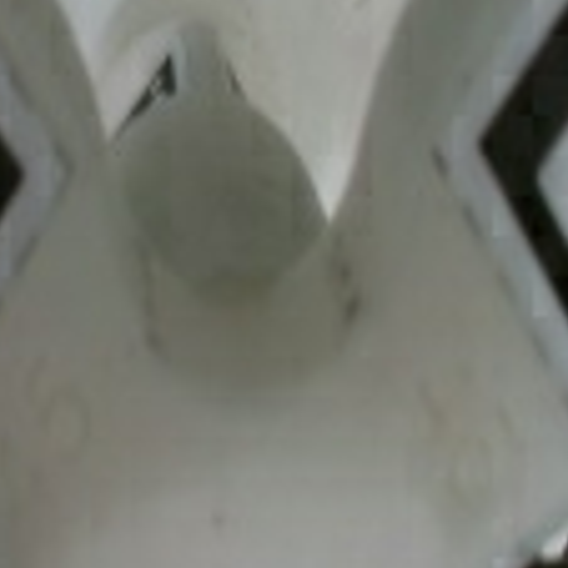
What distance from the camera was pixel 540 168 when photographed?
68mm

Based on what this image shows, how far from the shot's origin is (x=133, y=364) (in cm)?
6.6

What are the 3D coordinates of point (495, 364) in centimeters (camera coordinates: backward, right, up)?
(-7.2, 1.8, -0.4)

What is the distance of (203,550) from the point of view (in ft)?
0.234

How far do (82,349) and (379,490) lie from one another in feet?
0.089

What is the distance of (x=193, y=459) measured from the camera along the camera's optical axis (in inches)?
2.72

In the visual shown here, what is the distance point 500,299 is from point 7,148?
0.041 metres

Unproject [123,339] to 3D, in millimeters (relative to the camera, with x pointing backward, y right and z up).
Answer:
(-65, -13, -3)

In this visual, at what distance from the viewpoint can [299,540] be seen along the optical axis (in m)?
0.073

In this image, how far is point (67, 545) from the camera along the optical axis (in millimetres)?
69

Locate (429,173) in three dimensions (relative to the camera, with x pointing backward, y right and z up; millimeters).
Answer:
(-67, 12, 5)

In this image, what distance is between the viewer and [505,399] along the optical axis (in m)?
0.073

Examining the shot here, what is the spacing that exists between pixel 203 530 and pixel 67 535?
0.039 ft

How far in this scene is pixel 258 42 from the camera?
16.0 centimetres

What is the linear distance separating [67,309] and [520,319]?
3.8 cm

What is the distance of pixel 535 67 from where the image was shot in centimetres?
6.6
